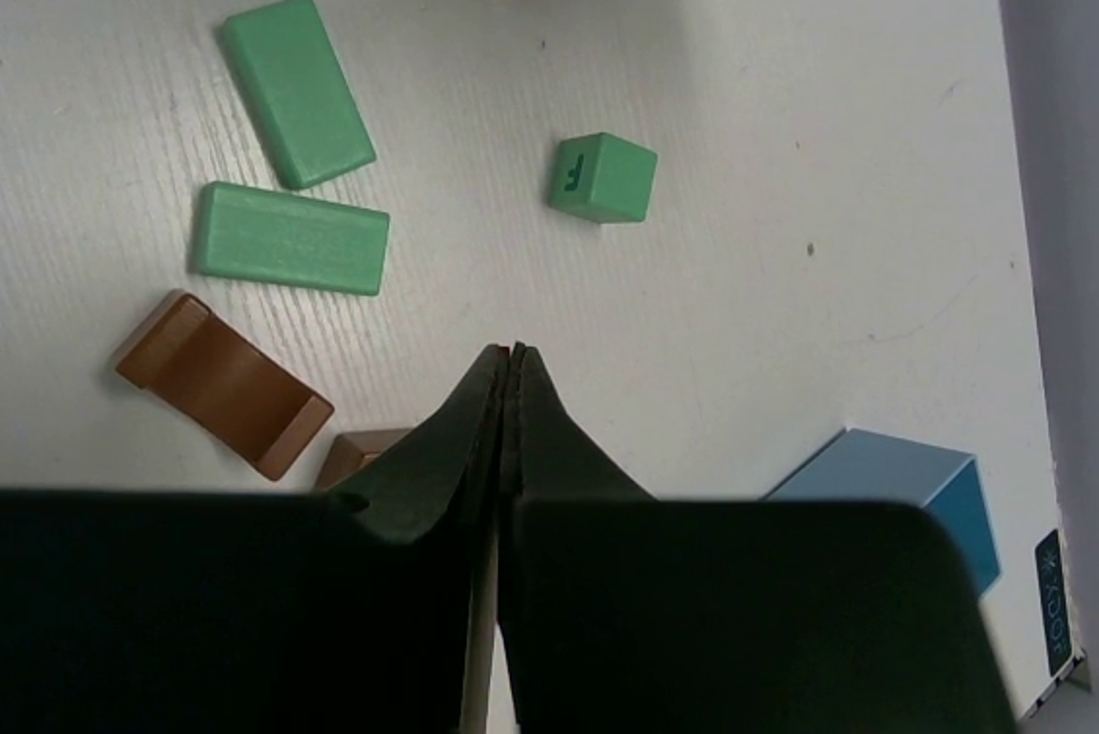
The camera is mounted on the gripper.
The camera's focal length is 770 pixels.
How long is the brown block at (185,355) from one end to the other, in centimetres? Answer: 6.0
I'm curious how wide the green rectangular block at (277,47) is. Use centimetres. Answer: 3.3
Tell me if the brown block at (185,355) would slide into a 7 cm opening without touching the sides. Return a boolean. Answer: True
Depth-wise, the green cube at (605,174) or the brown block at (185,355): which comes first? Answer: brown block
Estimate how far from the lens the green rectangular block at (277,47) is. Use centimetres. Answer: 24.8
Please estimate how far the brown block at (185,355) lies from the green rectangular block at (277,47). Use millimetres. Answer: 102
